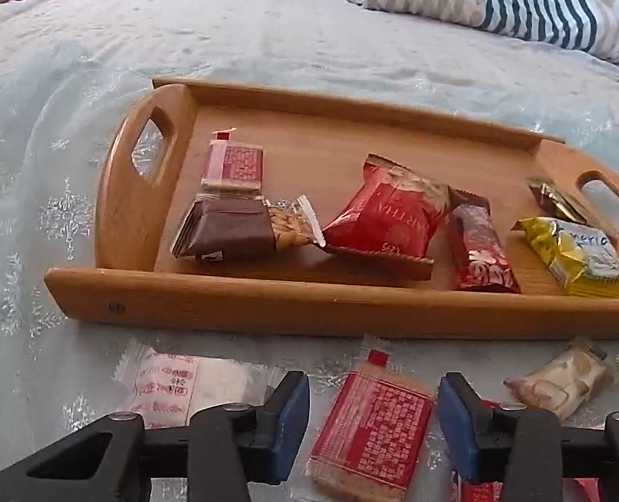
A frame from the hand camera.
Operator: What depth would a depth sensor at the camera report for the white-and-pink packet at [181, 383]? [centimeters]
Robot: The camera sees the white-and-pink packet at [181, 383] at a depth of 17.3 cm.
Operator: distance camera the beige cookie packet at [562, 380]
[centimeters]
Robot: From the lens, the beige cookie packet at [562, 380] is about 20.1 cm away.
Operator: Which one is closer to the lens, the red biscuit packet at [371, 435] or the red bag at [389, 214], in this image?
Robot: Comparing how far the red biscuit packet at [371, 435] and the red bag at [389, 214] are from the camera, the nearer is the red biscuit packet.
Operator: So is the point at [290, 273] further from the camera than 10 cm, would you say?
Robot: yes
